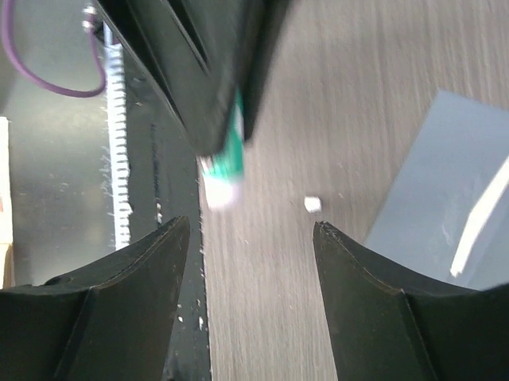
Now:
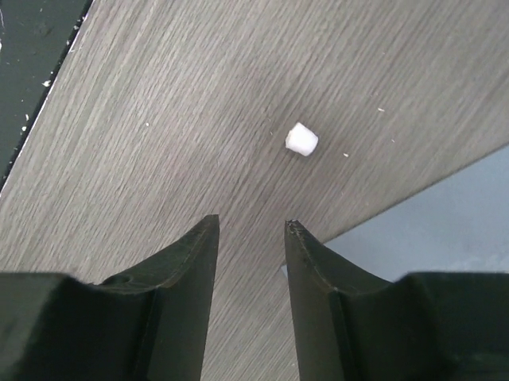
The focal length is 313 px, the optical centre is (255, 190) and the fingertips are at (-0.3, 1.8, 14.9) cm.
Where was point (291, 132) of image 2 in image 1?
[305, 203]
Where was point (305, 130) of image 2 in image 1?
[310, 198]
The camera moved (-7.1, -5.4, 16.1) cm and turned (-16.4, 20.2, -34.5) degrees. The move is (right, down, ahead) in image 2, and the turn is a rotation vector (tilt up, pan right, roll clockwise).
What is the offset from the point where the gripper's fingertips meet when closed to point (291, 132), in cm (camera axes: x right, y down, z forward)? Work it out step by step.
Match in image 1: (305, 203)
Lens distortion: small
Without the rotation = (305, 203) rotated by (16.4, -20.2, 34.5) degrees = (210, 110)
Shift in x = 210 - 291 = -81 px
Pixels from centre = 210 - 255 = -45 px
Depth = (focal length * move right - pixels from centre * move ahead) / shift = (313 * (-7.1) - (-45) * 16.1) / (-81) = (-2222.3 - (-724.5)) / (-81) = -1497.8 / (-81) = 18.5 cm
Right of the camera = (x - centre x) * depth / focal length = (291 - 255) * 18.5 / 313 = 2.1 cm
Down from the camera = (y - centre y) * depth / focal length = (132 - 190) * 18.5 / 313 = -3.4 cm
From the fingertips = (right, down, depth) - fingertips = (2.1, -3.4, 18.5) - (-0.3, 1.8, 14.9) = (2.4, -5.2, 3.6) cm
Would closing now pinch that exact spot? no
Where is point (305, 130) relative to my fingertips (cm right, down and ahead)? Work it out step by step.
Match in image 1: (310, 198)
Lens distortion: small
Without the rotation = (310, 198) rotated by (16.4, -20.2, 34.5) degrees = (217, 109)
Shift in x = 217 - 305 = -88 px
Pixels from centre = 217 - 255 = -38 px
Depth = (focal length * move right - pixels from centre * move ahead) / shift = (313 * (-7.1) - (-38) * 16.1) / (-88) = (-2222.3 - (-611.8)) / (-88) = -1610.5 / (-88) = 18.3 cm
Right of the camera = (x - centre x) * depth / focal length = (305 - 255) * 18.3 / 313 = 2.9 cm
Down from the camera = (y - centre y) * depth / focal length = (130 - 190) * 18.3 / 313 = -3.5 cm
From the fingertips = (right, down, depth) - fingertips = (2.9, -3.5, 18.3) - (-0.3, 1.8, 14.9) = (3.2, -5.3, 3.4) cm
Would closing now pinch that exact spot? no
